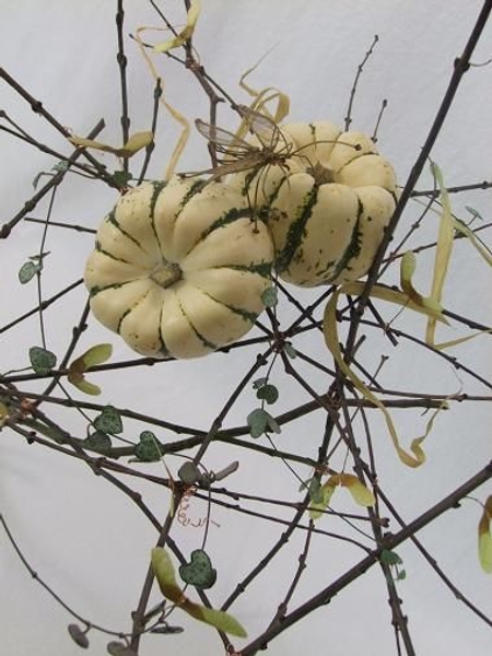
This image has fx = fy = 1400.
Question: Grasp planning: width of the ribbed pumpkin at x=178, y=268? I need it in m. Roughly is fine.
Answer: Close to 0.08 metres.

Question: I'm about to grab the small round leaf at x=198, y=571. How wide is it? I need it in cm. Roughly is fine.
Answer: Looks like 2 centimetres.

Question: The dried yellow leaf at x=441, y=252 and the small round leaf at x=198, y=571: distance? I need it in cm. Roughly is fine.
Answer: ~17 centimetres

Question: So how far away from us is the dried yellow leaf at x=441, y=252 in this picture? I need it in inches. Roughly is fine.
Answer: The camera is 23 inches from the dried yellow leaf at x=441, y=252.

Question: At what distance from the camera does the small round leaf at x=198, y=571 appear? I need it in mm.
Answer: The depth is 592 millimetres.

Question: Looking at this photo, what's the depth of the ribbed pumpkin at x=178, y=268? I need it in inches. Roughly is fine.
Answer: It's 24 inches away.

